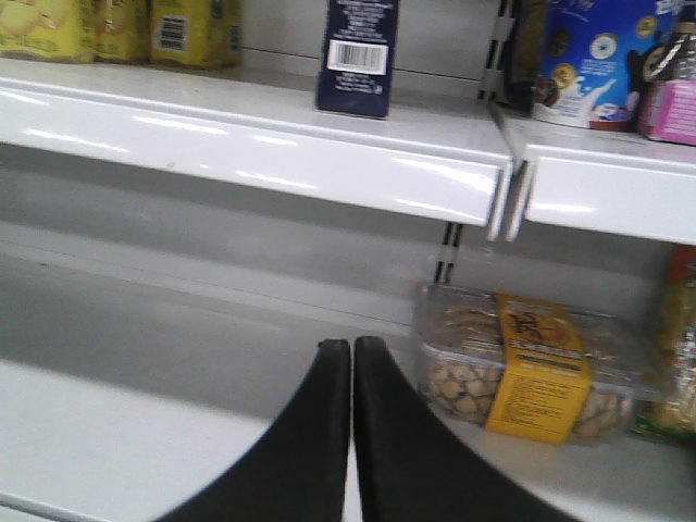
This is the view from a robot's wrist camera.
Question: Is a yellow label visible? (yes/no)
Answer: yes

